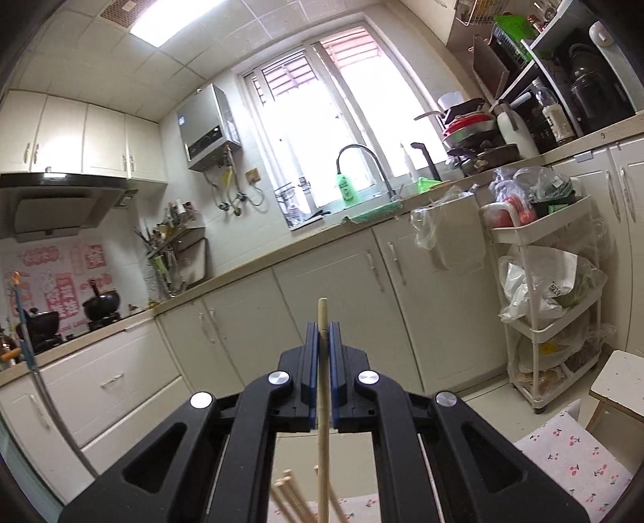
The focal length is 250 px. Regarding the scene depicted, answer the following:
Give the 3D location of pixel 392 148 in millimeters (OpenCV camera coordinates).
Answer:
(404, -717, 1304)

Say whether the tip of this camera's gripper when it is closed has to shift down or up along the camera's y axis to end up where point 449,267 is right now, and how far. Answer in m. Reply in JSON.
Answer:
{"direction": "up", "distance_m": 0.042}

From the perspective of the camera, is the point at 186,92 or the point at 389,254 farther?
the point at 186,92

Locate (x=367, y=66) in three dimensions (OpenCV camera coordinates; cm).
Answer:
(29.7, -139.2, 125.4)

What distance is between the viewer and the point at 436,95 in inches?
42.74

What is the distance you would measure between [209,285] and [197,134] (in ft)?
3.394

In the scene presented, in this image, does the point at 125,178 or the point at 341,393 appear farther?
the point at 125,178

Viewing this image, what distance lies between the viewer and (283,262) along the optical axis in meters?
0.854

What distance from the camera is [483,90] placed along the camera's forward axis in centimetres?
92.3

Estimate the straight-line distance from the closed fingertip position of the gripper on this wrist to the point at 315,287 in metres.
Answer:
0.716

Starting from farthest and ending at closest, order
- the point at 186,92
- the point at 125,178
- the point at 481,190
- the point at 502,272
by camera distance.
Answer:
the point at 186,92
the point at 125,178
the point at 481,190
the point at 502,272

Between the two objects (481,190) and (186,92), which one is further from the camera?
(186,92)

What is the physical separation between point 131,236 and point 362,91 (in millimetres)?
1999

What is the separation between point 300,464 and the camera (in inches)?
29.94

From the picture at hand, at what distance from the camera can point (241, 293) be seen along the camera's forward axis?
2.998 ft

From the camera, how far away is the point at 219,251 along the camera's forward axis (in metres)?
1.518

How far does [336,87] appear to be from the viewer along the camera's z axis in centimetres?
131.9

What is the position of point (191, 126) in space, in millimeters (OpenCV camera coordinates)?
(-870, -943, 1261)

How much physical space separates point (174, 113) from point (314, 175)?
1.389 metres

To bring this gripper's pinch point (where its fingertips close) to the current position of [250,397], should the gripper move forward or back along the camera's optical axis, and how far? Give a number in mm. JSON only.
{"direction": "back", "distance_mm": 59}

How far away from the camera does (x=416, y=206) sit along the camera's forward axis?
0.716 metres

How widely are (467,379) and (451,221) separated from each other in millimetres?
616

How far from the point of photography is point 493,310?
0.687 meters

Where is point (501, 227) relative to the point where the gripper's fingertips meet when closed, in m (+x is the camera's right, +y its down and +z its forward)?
(0.467, -0.148, 0.397)

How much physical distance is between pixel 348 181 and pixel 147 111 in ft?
5.725

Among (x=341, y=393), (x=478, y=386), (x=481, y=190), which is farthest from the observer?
(x=478, y=386)

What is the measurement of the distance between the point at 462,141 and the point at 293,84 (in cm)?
124.1
